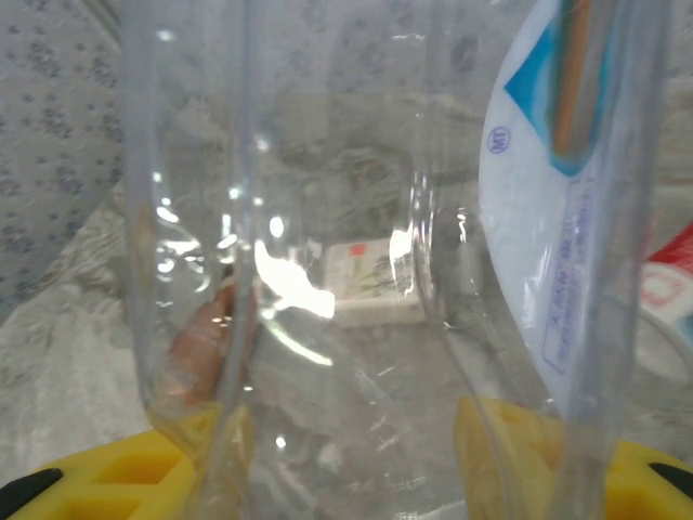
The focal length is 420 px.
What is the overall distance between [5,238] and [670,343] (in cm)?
77.8

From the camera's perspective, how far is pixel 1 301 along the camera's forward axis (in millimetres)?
617

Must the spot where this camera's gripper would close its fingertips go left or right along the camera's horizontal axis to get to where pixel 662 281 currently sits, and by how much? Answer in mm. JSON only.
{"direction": "right", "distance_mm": 184}

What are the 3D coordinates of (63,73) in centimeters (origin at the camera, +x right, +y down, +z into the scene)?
(-42.9, -28.2, 63.0)

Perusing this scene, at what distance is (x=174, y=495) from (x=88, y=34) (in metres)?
0.799

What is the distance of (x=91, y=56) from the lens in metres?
0.658

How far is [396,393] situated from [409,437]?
0.035m

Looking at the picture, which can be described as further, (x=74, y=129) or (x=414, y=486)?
(x=74, y=129)

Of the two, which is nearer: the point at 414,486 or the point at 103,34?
the point at 414,486

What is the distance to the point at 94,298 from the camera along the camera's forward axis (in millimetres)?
528

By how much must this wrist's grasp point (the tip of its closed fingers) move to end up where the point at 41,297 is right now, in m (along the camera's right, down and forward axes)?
(-0.419, 0.015, 0.477)

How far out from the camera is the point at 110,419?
0.416 meters

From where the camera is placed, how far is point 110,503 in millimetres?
58

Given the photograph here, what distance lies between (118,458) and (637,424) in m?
0.303

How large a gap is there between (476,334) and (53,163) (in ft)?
2.172

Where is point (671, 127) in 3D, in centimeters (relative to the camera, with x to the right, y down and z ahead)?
(28.4, -11.7, 36.7)

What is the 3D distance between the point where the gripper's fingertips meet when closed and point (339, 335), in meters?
0.285

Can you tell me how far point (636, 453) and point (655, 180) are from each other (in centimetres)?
36.3

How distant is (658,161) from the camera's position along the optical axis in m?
0.354

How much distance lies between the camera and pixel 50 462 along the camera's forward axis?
0.415 meters

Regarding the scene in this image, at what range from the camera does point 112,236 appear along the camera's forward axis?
0.588 meters

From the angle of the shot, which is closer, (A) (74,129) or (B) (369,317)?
(B) (369,317)

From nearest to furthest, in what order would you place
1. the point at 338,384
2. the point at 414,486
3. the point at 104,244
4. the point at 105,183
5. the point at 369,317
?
1. the point at 414,486
2. the point at 338,384
3. the point at 369,317
4. the point at 104,244
5. the point at 105,183

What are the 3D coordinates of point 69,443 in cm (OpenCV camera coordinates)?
(-27.8, 18.3, 41.9)

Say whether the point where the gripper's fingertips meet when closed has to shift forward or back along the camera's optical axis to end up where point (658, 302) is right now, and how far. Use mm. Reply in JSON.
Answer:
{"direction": "forward", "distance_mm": 147}

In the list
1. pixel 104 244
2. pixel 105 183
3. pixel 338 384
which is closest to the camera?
pixel 338 384

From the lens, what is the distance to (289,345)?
38.4 centimetres
